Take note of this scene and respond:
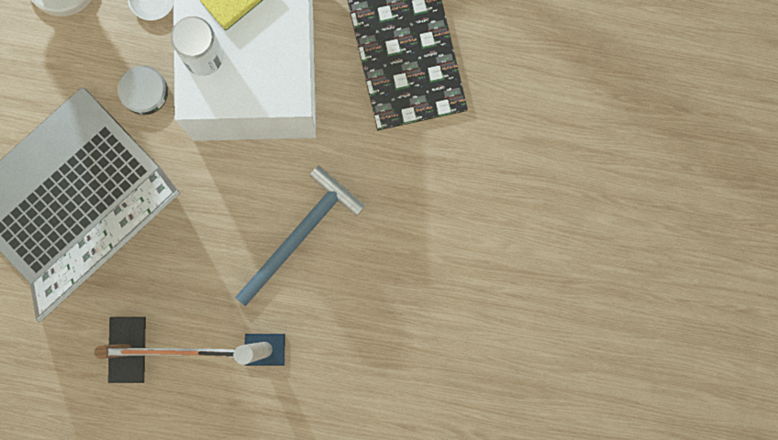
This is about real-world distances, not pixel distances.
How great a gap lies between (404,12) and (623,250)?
1.915ft

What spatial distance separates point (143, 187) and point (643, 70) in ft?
3.029

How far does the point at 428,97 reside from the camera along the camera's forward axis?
1.976 meters

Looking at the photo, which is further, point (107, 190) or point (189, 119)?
point (107, 190)

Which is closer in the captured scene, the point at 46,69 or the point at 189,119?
the point at 189,119

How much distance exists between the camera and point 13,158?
194.9cm

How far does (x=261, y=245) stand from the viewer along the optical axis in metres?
1.958

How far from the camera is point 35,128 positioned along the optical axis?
195.6 cm

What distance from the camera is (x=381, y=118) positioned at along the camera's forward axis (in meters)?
1.970

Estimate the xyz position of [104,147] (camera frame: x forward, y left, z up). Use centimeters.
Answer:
(195.4, 50.6, 13.0)

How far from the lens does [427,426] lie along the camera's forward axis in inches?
76.20

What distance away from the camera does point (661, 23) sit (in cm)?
201.9

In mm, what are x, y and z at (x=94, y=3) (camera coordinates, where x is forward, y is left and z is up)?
(1992, 534, 393)

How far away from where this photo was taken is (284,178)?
77.61 inches

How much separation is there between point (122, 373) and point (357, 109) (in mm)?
623

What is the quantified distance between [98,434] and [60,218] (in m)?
0.384
